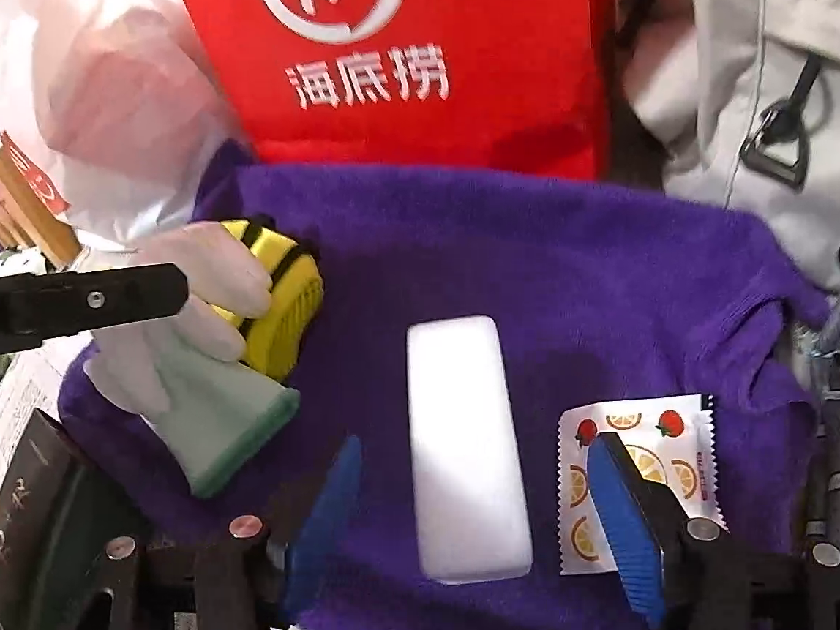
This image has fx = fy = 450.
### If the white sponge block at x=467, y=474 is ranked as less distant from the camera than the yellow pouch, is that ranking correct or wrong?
correct

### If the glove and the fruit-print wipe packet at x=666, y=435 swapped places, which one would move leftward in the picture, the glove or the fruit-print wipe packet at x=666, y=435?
the fruit-print wipe packet

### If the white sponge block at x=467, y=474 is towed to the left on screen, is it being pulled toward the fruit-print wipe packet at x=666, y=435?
no

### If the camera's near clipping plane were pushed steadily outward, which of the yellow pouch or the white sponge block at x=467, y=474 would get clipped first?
the white sponge block

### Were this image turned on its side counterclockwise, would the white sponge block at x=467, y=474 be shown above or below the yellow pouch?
above

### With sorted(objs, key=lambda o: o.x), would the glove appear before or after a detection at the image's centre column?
before

